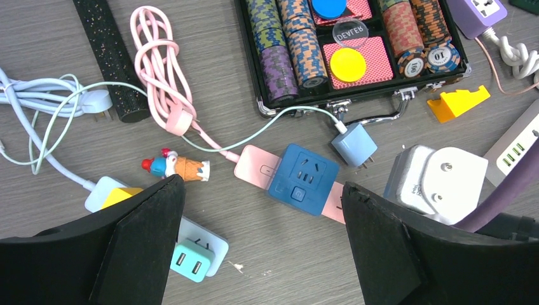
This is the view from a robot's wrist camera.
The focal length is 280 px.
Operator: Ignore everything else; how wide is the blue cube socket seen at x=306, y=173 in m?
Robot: 0.059m
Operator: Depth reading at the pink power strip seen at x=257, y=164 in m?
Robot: 0.339m
